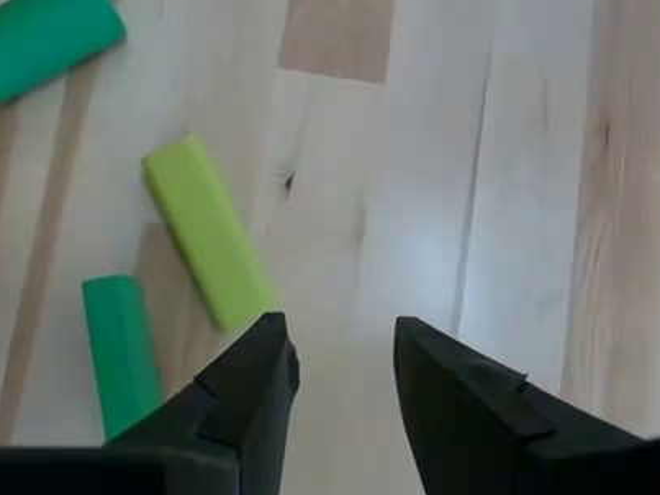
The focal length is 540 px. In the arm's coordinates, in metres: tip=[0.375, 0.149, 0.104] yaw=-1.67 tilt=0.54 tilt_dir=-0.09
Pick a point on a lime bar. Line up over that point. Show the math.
Lime bar: pixel (184, 182)
Going straight down, the gripper lands at: (321, 341)
Gap right in the image ~ -0.053 m
Gap up in the image ~ 0.059 m
Image right, in the arm's axes = (cos(yaw), sin(yaw)) = (cos(-1.67), sin(-1.67)) = (-0.099, -0.995)
Image up, in the arm's axes = (-sin(yaw), cos(yaw)) = (0.995, -0.099)
Move = gap right * image right + gap up * image up = -0.053 * (-0.099, -0.995) + 0.059 * (0.995, -0.099) = (0.064, 0.047) m
Goal = tip + move = (0.375, 0.149) + (0.064, 0.047) = (0.439, 0.196) m
Length of the move = sqrt(0.064**2 + 0.047**2) = 0.079 m
Lined up before the move (within 0.02 m)? 0.079 >= 0.02, so no
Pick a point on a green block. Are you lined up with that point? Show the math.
Green block: pixel (17, 46)
Going straight down, the gripper lands at: (321, 341)
Gap right in the image ~ -0.115 m
Gap up in the image ~ 0.109 m
Image right, in the arm's axes = (cos(yaw), sin(yaw)) = (cos(-1.67), sin(-1.67)) = (-0.099, -0.995)
Image up, in the arm's axes = (-sin(yaw), cos(yaw)) = (0.995, -0.099)
Move = gap right * image right + gap up * image up = -0.115 * (-0.099, -0.995) + 0.109 * (0.995, -0.099) = (0.120, 0.104) m
Goal = tip + move = (0.375, 0.149) + (0.120, 0.104) = (0.495, 0.253) m
Length of the move = sqrt(0.120**2 + 0.104**2) = 0.159 m
Lined up (within 0.02 m)? 0.159 >= 0.02, so no
